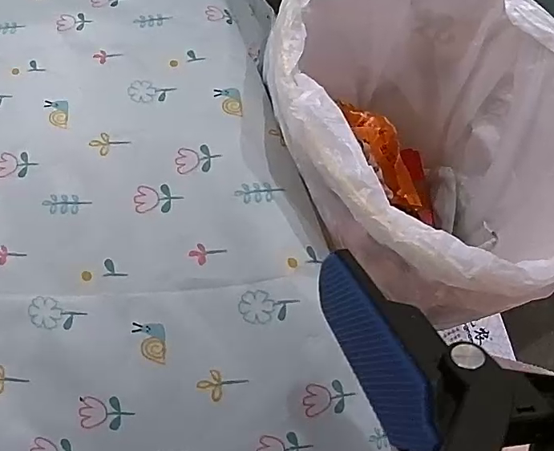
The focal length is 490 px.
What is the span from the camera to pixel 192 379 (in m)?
0.21

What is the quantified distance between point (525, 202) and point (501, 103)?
8.3 centimetres

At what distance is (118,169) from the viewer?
0.24 meters

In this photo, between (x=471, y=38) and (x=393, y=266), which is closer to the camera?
(x=393, y=266)

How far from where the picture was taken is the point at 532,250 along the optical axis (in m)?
0.34

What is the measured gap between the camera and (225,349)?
21.9cm

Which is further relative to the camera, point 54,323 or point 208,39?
point 208,39

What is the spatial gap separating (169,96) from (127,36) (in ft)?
0.18

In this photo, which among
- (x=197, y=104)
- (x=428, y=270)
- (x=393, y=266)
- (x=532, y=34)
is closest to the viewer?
(x=428, y=270)

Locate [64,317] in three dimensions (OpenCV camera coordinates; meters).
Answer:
(-0.094, 0.046, 0.211)

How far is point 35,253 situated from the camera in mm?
219

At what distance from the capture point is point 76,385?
0.20m

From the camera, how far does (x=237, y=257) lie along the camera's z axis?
0.24m

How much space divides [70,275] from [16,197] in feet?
0.17

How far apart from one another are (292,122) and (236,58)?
0.07 metres

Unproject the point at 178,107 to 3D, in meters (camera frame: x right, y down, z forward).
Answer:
(-0.054, -0.065, 0.264)

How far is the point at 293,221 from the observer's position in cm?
24.5

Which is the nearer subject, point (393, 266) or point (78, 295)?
point (78, 295)

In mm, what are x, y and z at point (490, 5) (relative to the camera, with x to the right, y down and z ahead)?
(178, -155, 336)

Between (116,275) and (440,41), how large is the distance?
32.0 cm

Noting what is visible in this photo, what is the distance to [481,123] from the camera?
0.41 meters

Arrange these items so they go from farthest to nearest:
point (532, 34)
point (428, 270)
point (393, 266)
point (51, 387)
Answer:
point (532, 34) → point (393, 266) → point (428, 270) → point (51, 387)

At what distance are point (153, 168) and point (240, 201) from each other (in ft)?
0.16
